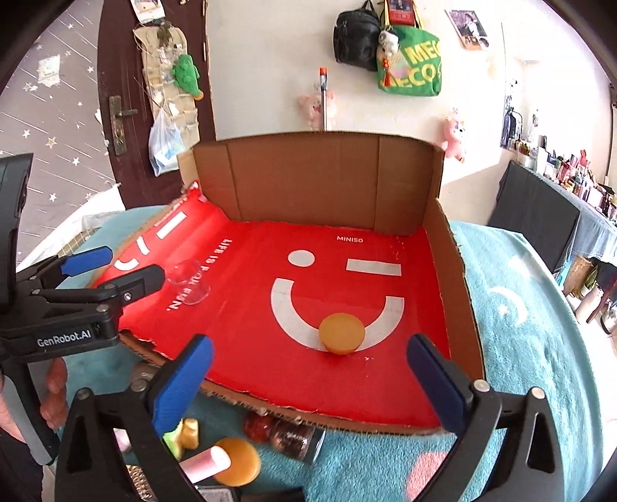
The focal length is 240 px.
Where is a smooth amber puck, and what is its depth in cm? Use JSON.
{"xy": [342, 333], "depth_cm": 18.5}
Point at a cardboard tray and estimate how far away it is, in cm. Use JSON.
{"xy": [308, 182], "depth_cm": 30.5}
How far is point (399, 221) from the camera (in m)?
0.302
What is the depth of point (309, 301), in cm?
23.6
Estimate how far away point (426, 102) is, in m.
0.907
